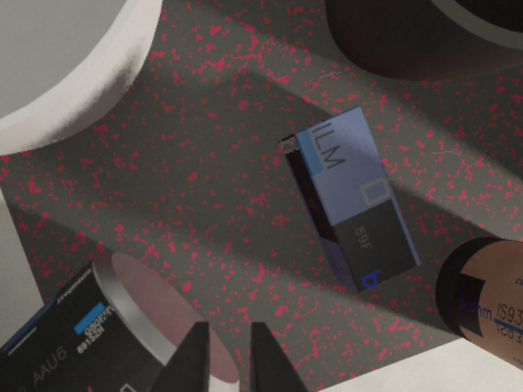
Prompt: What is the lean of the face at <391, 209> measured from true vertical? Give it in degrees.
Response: 90°

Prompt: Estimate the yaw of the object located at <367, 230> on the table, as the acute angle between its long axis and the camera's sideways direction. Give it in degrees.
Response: 66°

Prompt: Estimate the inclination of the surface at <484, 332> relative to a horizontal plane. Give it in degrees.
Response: 90°

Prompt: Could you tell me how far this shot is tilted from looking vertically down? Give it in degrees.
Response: 10°

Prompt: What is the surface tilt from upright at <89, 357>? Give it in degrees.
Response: 63°

